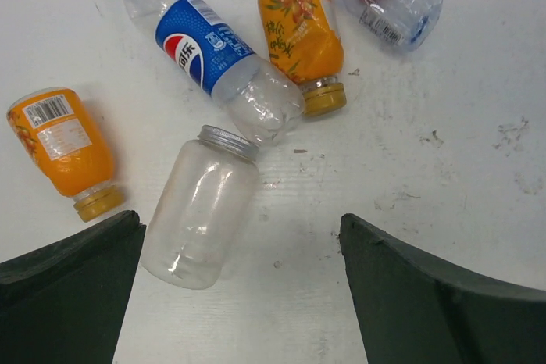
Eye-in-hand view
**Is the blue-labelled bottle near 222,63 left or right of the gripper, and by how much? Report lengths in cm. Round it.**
left by 2 cm

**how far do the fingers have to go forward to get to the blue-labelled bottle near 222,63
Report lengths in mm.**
~165 mm

